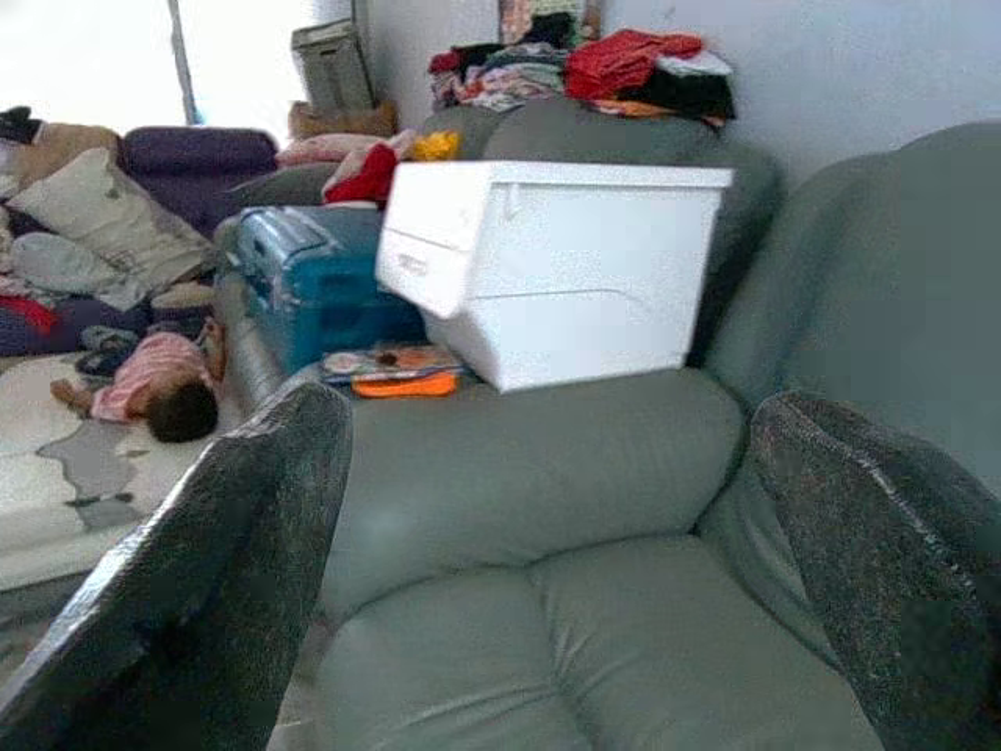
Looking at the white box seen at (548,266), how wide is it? roughly 0.276 metres
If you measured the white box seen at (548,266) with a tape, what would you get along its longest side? It's about 0.485 metres long.
